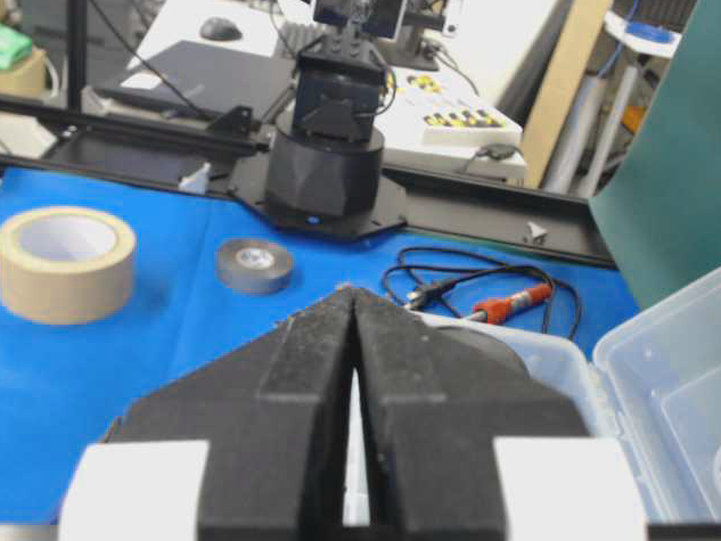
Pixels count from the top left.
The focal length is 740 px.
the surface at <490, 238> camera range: 84.5 cm
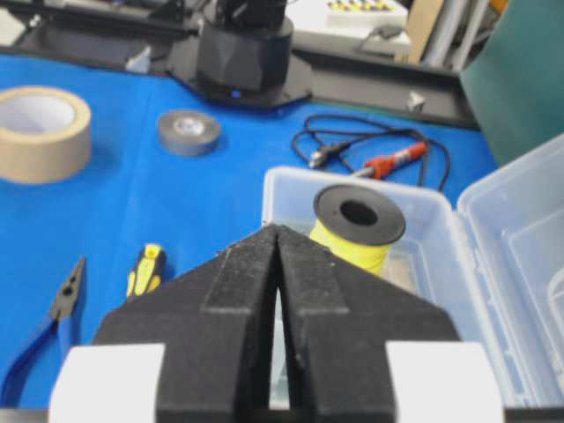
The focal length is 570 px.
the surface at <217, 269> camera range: 12.2 cm
